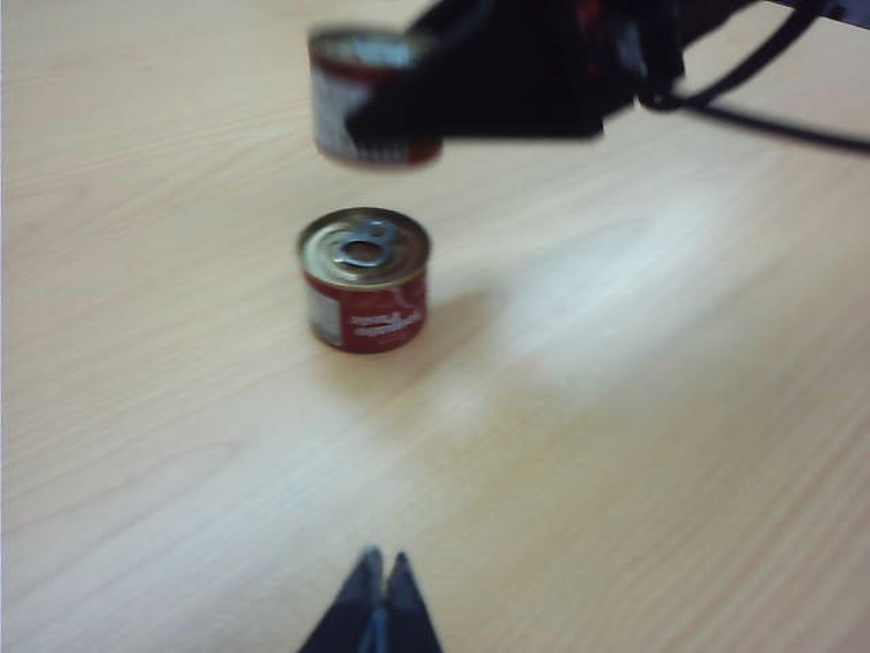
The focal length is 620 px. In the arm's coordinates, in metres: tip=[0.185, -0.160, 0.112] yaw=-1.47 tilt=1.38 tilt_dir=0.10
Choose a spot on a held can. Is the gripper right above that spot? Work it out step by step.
Held can: at (332, 106)
Where the gripper would land: below the image
Offset right in the image ≈ -0.033 m
Offset up in the image ≈ 0.176 m
Image right, in the arm's axes = (cos(yaw), sin(yaw)) = (cos(-1.47), sin(-1.47)) = (0.101, -0.995)
Image up, in the arm's axes = (-sin(yaw), cos(yaw)) = (0.995, 0.101)
Move = offset right × image right + offset up × image up = -0.033 × (0.101, -0.995) + 0.176 × (0.995, 0.101) = (0.172, 0.051) m
Target = tip + move = (0.185, -0.160) + (0.172, 0.051) = (0.357, -0.109) m
Length of the move = √(0.172² + 0.051²) = 0.179 m
Lined up (within 0.02 m)? 0.179 ≥ 0.02, so no
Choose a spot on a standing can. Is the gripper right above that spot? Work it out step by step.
Standing can: at (364, 285)
Where the gripper would land: below the image
Offset right in the image ≈ -0.023 m
Offset up in the image ≈ 0.142 m
Image right, in the arm's axes = (cos(yaw), sin(yaw)) = (cos(-1.47), sin(-1.47)) = (0.101, -0.995)
Image up, in the arm's axes = (-sin(yaw), cos(yaw)) = (0.995, 0.101)
Move = offset right × image right + offset up × image up = -0.023 × (0.101, -0.995) + 0.142 × (0.995, 0.101) = (0.139, 0.037) m
Target = tip + move = (0.185, -0.160) + (0.139, 0.037) = (0.324, -0.123) m
Length of the move = √(0.139² + 0.037²) = 0.144 m
Lined up (within 0.02 m)? 0.144 ≥ 0.02, so no
